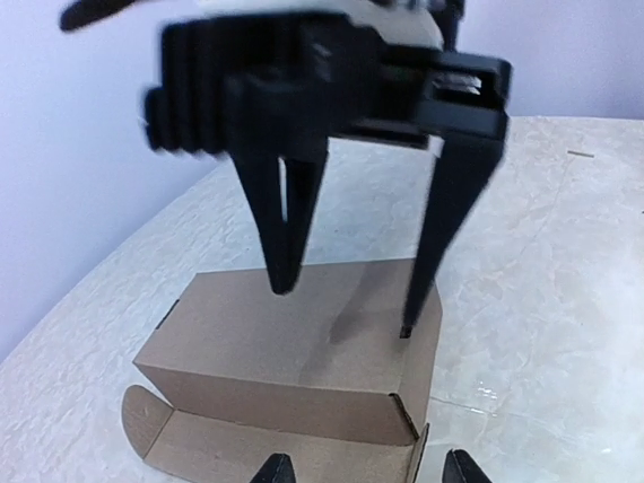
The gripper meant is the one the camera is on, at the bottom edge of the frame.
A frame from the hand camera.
If the hand keeps moving straight where it points, how far until the fingertips are level with the box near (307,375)?
A: 3.9 cm
B: 8.2 cm
C: 1.9 cm
B

By how much, and which way, is the box off to the side of the gripper?
A: 2.7 cm right
B: 2.7 cm left
B

